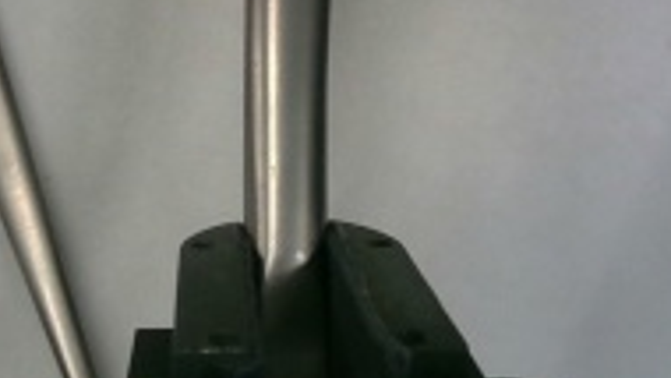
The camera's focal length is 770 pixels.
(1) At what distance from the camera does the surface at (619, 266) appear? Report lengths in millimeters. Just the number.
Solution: 169
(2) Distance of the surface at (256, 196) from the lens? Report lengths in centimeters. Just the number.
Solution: 9.0
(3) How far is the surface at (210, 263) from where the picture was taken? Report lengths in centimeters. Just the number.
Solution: 8.7
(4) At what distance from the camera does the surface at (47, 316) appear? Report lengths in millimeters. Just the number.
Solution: 143
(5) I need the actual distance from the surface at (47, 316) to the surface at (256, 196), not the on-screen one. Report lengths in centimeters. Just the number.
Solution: 7.4
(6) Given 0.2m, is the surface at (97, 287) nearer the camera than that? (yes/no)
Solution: Yes.
